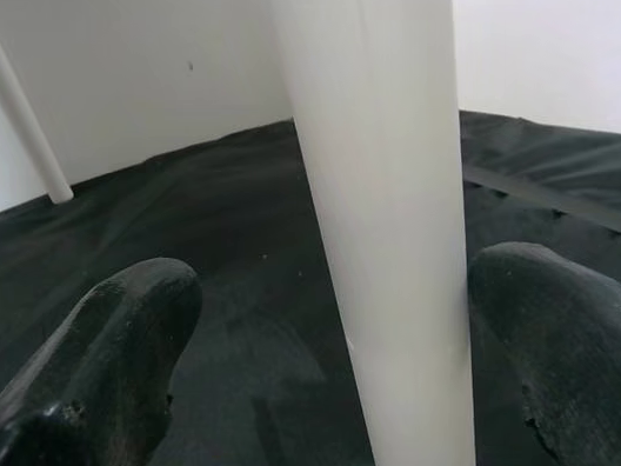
**From where this photo was taken, how far away is the surface at [448, 375], in cm?**
About 10.2 centimetres.

**How far is the surface at [448, 375] away from the surface at [382, 39], in cm?**
Straight line: 6.9 centimetres.

**Let me know the depth of the surface at [140, 412]. (in cm)**
Depth: 7.1 centimetres.

